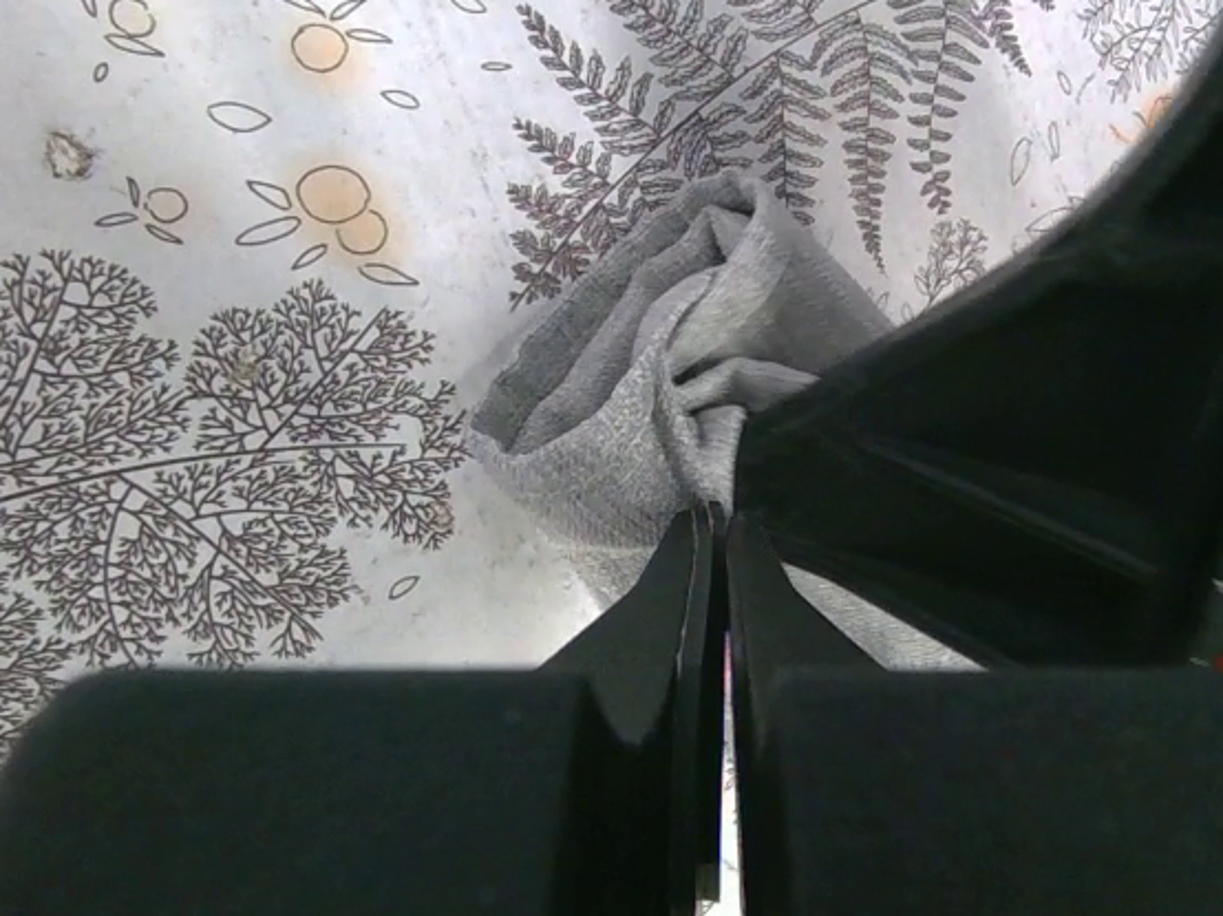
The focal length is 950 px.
Please estimate the real-world length of the grey cloth, taking its longest visible dimension.
Options: 120 millimeters | 201 millimeters | 72 millimeters | 337 millimeters
72 millimeters
